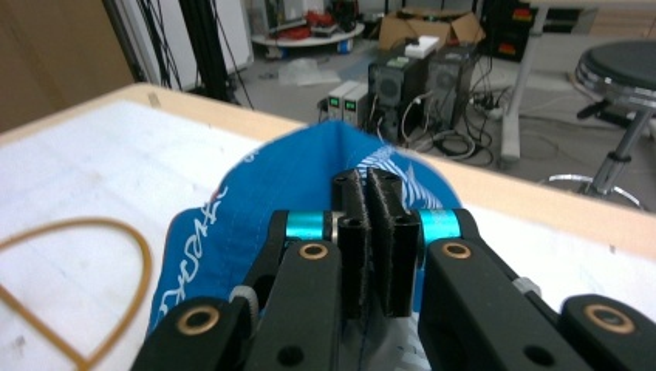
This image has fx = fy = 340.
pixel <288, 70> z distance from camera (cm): 241.4
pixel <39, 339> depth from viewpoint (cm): 19.9
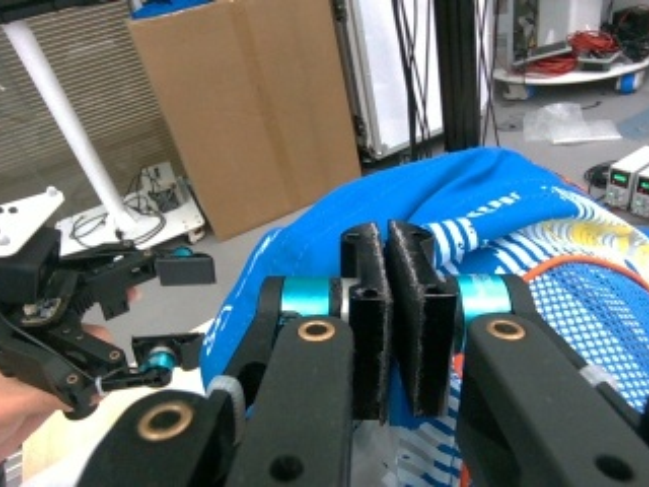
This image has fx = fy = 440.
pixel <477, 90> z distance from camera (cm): 122.0
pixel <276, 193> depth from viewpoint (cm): 183.4
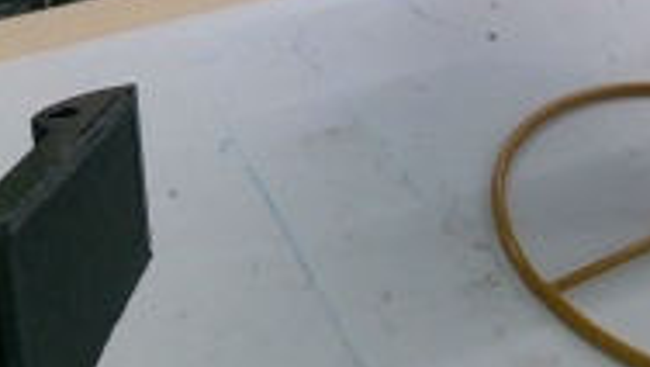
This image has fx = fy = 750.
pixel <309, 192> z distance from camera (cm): 29.7
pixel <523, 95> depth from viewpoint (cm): 33.6
